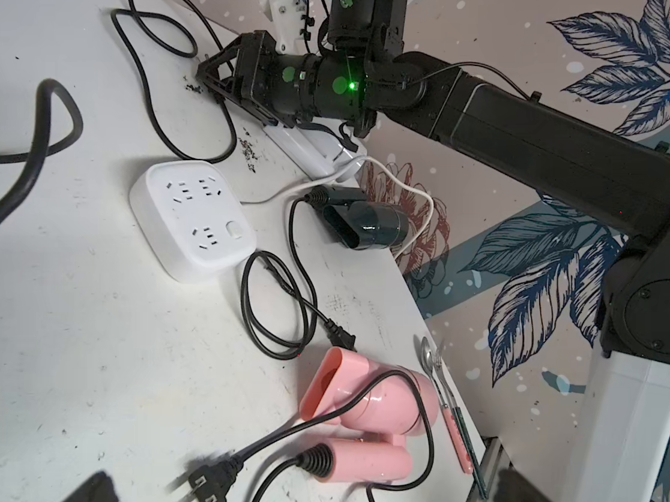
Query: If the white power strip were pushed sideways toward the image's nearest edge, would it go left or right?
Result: left
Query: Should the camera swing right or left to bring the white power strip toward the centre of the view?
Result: left
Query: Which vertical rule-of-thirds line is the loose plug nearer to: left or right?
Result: left
